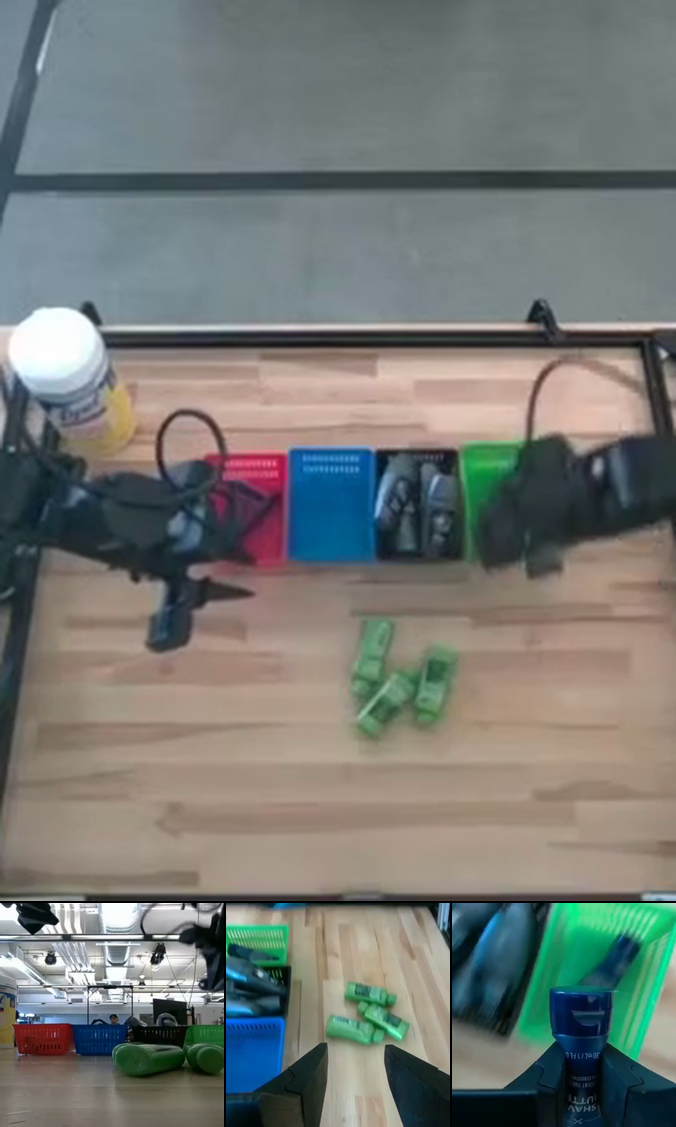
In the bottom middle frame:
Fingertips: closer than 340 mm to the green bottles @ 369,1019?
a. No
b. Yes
b.
